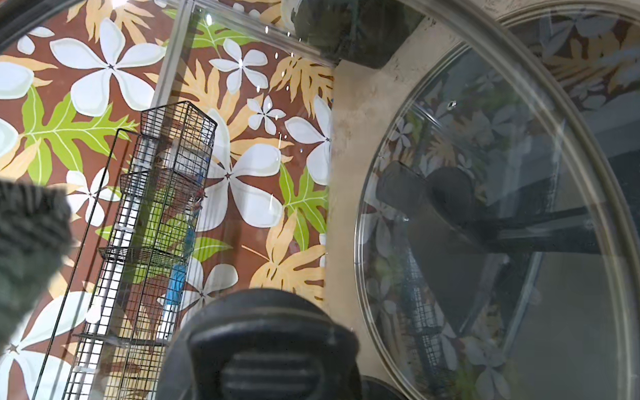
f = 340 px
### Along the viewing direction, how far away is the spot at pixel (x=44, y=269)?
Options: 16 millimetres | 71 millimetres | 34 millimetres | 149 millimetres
71 millimetres

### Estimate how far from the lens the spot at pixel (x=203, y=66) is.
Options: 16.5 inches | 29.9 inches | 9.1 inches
29.9 inches

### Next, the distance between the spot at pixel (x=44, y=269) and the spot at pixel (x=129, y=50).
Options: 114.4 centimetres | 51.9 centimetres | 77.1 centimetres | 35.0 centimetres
77.1 centimetres

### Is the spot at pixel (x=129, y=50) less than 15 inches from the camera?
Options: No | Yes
No

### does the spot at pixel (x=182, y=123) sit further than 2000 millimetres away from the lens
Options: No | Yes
No

